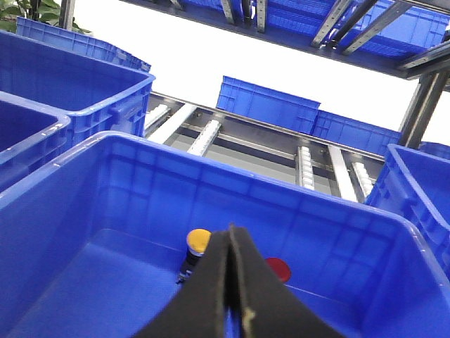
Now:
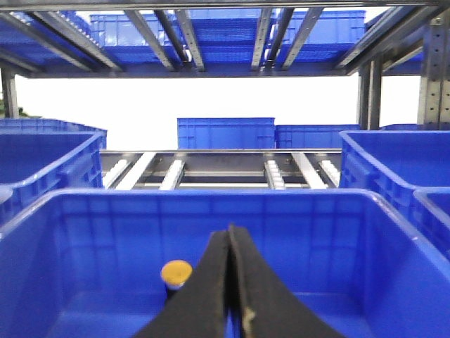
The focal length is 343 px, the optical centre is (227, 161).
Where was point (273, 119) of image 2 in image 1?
[318, 104]
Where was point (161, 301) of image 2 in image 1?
[179, 260]
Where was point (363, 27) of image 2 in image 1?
[442, 35]
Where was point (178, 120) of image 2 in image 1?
[224, 77]
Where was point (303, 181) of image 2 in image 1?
[332, 177]
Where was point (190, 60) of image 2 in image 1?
[252, 17]
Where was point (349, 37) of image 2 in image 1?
[423, 41]
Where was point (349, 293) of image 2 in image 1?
[353, 304]
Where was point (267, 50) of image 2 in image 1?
[335, 29]
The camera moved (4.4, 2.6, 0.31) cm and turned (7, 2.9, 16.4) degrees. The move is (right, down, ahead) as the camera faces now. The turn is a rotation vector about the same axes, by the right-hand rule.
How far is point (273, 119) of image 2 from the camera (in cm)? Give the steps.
In image 1: (318, 104)
Lens distortion: small
Without the rotation = (318, 104) rotated by (-7, -2.9, -16.4) degrees = (285, 126)
Disparity in x = 285 - 273 = 12 px
Pixels from centre = 285 - 227 = 58 px
Depth = (focal length * move right - pixels from centre * move ahead) / disparity = (343 * 4.4 - 58 * 0.31) / 12 = (1509.2 - 17.98) / 12 = 1491.22 / 12 = 124.3 cm
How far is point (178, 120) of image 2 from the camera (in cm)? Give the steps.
In image 1: (224, 77)
Lens distortion: small
Without the rotation = (224, 77) rotated by (-7, -2.9, -16.4) degrees = (190, 126)
Disparity in x = 190 - 178 = 12 px
Pixels from centre = 190 - 227 = -37 px
Depth = (focal length * move right - pixels from centre * move ahead) / disparity = (343 * 4.4 - (-37) * 0.31) / 12 = (1509.2 - (-11.47)) / 12 = 1520.67 / 12 = 126.7 cm
